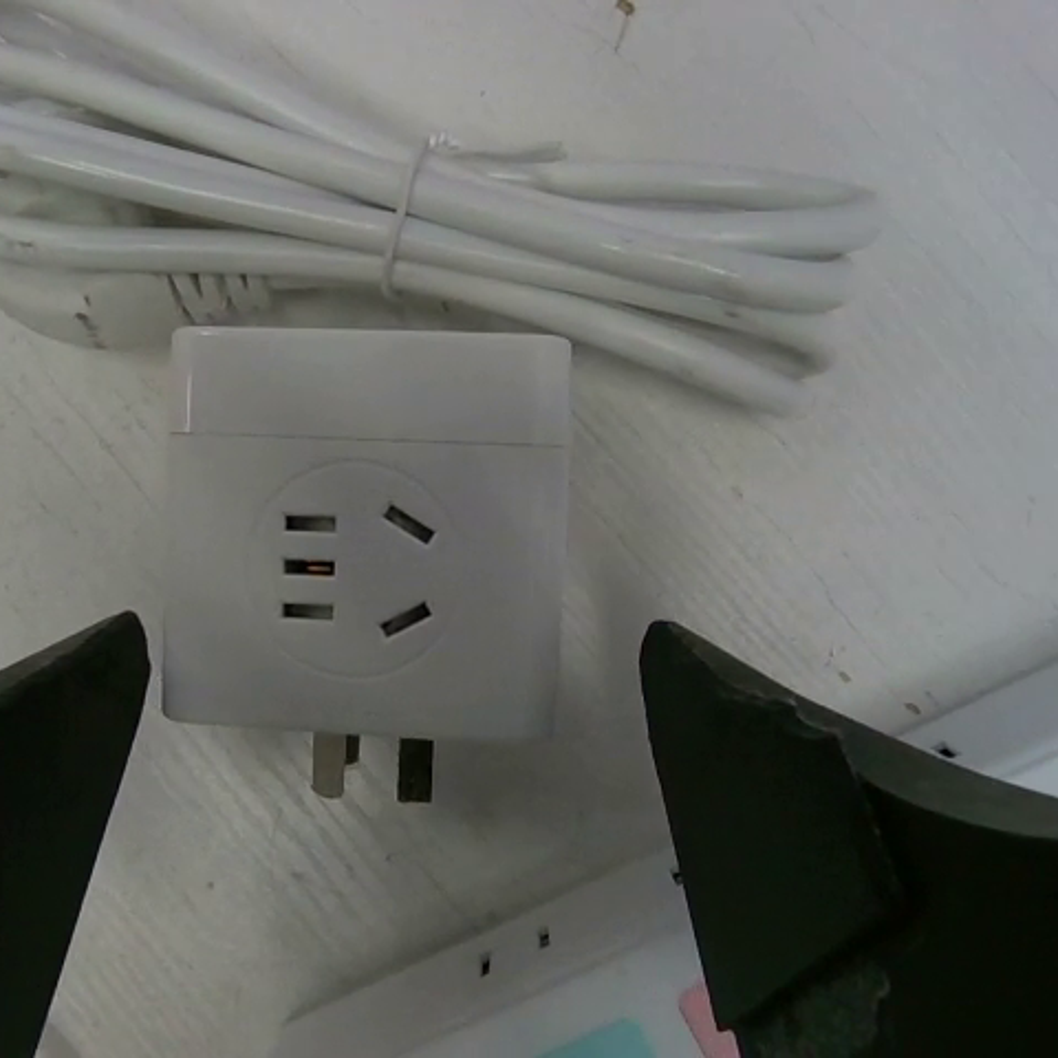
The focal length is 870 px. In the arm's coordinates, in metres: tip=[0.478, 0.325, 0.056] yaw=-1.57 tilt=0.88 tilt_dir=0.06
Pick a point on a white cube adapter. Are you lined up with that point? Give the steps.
White cube adapter: at (362, 541)
Going straight down, the gripper lands at: (391, 638)
Offset right in the picture ≈ -0.001 m
Offset up in the picture ≈ 0.017 m
Picture right, in the arm's axes = (cos(yaw), sin(yaw)) = (cos(-1.57), sin(-1.57)) = (0.001, -1.000)
Picture up, in the arm's axes = (-sin(yaw), cos(yaw)) = (1.000, 0.001)
Move = offset right × picture right + offset up × picture up = -0.001 × (0.001, -1.000) + 0.017 × (1.000, 0.001) = (0.017, 0.001) m
New position = tip + move = (0.478, 0.325) + (0.017, 0.001) = (0.495, 0.326) m
Distance to move = √(0.017² + 0.001²) = 0.017 m
Lined up (within 0.02 m)? 0.017 < 0.02, so yes
